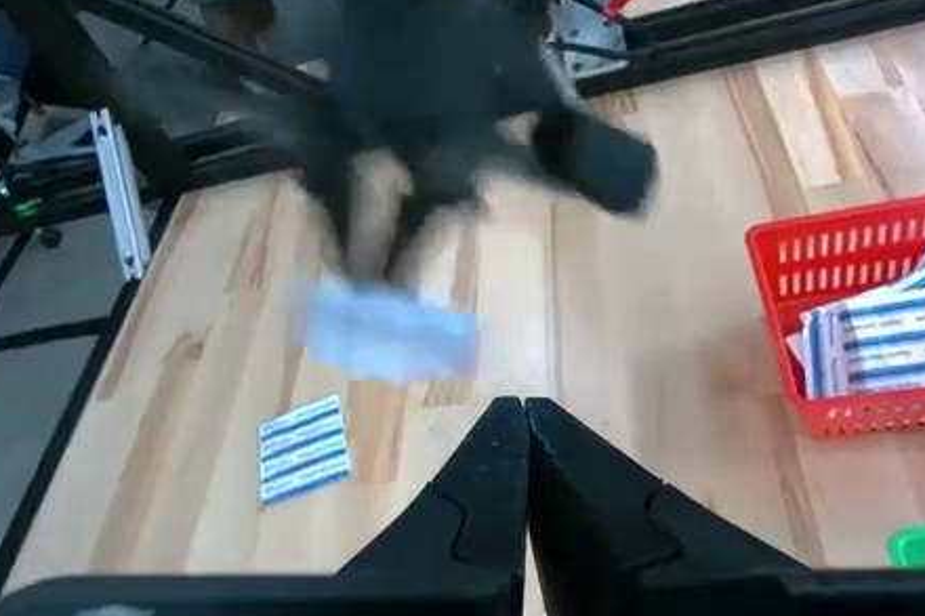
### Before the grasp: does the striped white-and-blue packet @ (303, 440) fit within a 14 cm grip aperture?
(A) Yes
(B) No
(A)

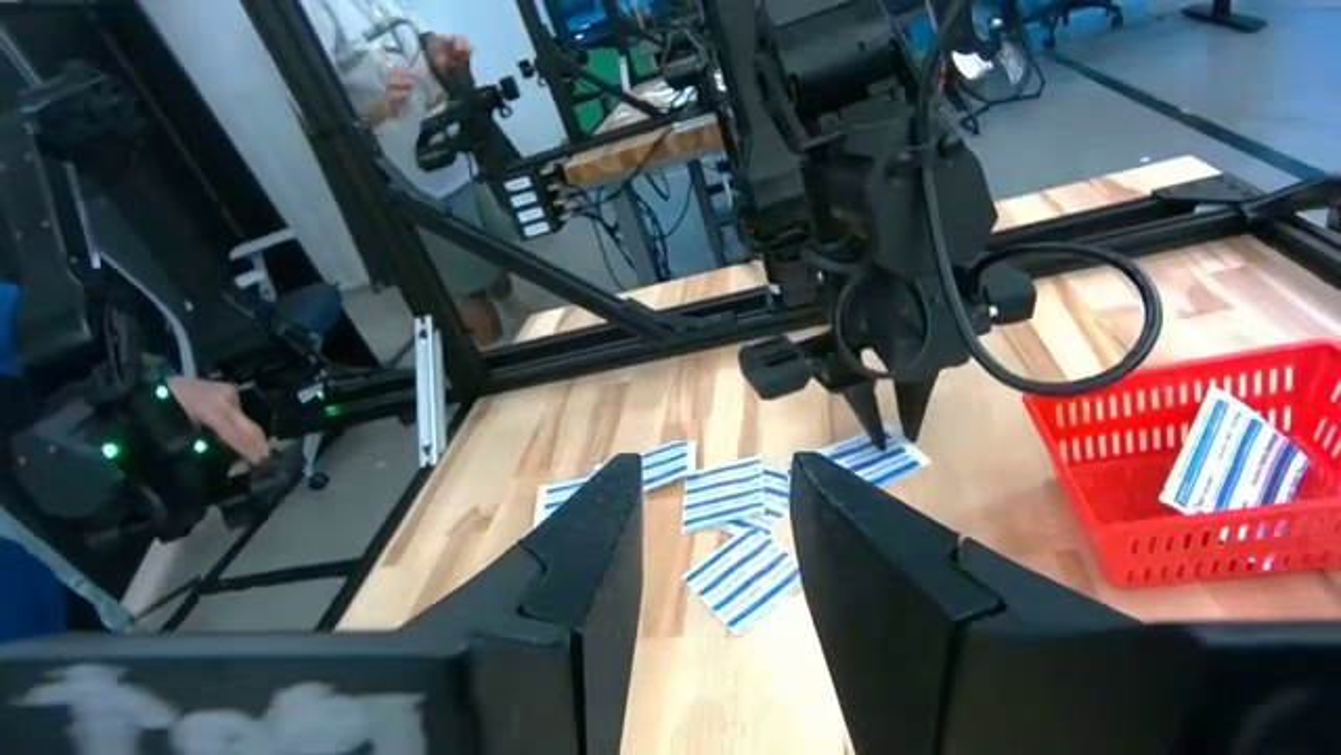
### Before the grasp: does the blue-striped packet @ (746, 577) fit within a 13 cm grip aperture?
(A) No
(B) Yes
(B)

